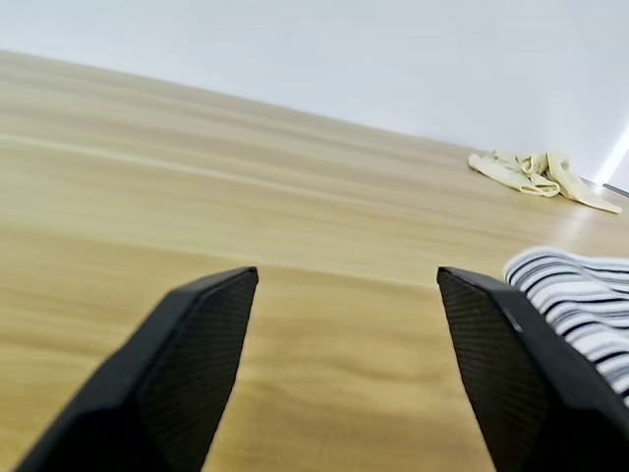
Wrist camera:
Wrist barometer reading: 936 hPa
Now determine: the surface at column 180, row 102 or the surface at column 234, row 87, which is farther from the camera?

surface at column 234, row 87

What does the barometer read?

936 hPa

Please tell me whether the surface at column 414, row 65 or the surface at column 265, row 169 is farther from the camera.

surface at column 414, row 65

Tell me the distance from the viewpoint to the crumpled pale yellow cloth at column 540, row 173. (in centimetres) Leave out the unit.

52.7

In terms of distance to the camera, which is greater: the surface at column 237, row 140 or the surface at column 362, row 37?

surface at column 362, row 37

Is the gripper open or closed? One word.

Open

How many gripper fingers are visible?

Two fingers

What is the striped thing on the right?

It appears to be a piece of striped fabric.

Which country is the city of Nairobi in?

Kenya

